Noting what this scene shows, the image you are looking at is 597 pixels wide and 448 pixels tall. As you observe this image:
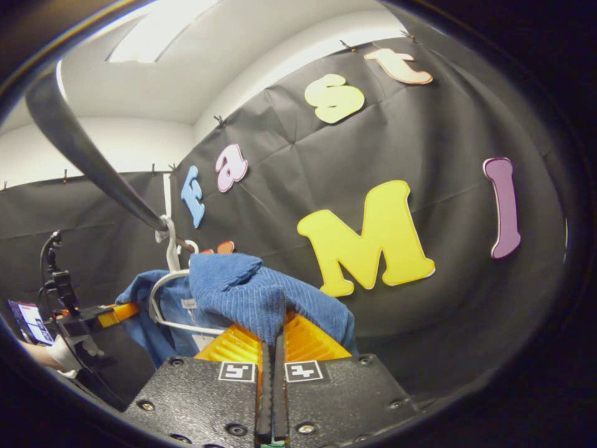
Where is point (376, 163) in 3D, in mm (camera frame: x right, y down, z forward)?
(232, -197, 526)

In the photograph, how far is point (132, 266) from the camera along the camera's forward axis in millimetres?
818

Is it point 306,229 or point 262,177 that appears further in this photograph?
point 262,177

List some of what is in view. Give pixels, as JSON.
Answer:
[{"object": "small screen", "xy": [30, 322]}]

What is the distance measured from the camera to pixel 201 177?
0.991 metres

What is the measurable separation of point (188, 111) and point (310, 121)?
203.9 centimetres

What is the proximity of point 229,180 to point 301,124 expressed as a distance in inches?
17.38

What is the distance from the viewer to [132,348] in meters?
0.642

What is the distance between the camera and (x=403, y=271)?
1.524ft

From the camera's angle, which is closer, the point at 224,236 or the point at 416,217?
the point at 416,217

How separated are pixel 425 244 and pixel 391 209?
14.0cm

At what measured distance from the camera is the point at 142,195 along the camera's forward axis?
3.305 ft

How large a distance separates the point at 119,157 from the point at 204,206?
5.106 ft

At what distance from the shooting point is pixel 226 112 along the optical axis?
151.3 cm

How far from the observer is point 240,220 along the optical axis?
82.2cm

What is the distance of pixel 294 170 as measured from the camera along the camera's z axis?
0.690 metres

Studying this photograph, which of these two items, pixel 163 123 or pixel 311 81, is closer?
pixel 311 81

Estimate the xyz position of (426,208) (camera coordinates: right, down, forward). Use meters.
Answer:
(0.337, -0.048, 0.439)
